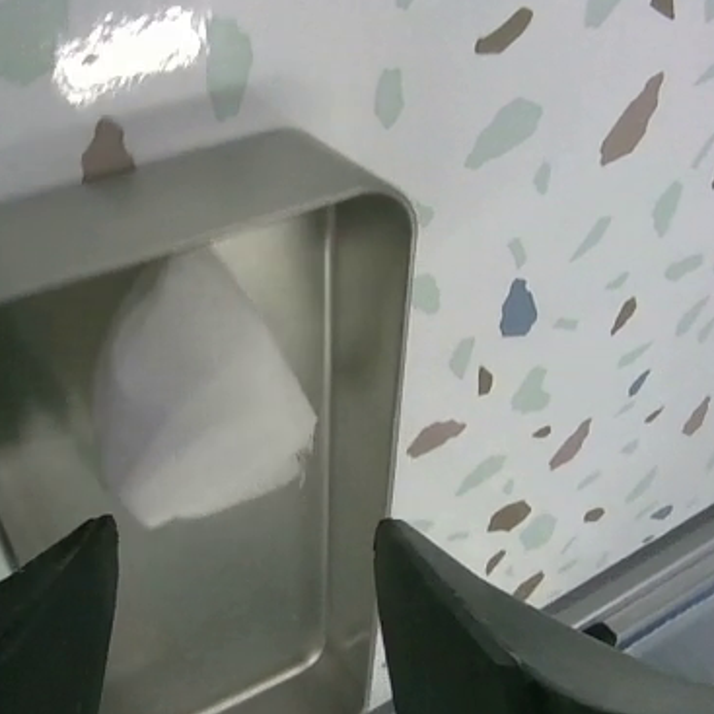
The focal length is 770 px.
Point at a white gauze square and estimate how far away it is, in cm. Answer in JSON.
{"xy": [199, 393], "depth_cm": 14.7}
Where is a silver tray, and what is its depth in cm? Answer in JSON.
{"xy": [372, 357], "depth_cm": 17.2}
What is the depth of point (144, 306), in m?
0.15
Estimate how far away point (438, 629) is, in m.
0.10
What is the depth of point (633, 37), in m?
0.17
